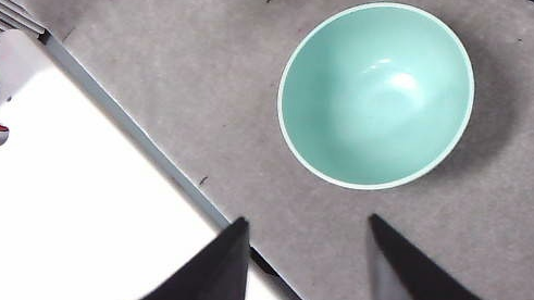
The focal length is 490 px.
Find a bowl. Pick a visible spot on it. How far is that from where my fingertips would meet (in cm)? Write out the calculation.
Where the fingertips would meet: at (309, 232), depth ≈ 12.3 cm
Bowl: at (375, 94), depth ≈ 35.1 cm
Forward = object depth − fingertip depth = 35.1 − 12.3 = 22.8 cm
Right of the fingertips ≈ 4.9 cm
Down from the fingertips ≈ -4.5 cm
Straight-line distance = √(forward² + right² + down²) = √(22.8² + 4.9² + (-4.5)²) = 23.8 cm
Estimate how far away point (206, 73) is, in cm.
40.9
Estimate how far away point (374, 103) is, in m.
0.35
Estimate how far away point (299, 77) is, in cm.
32.3
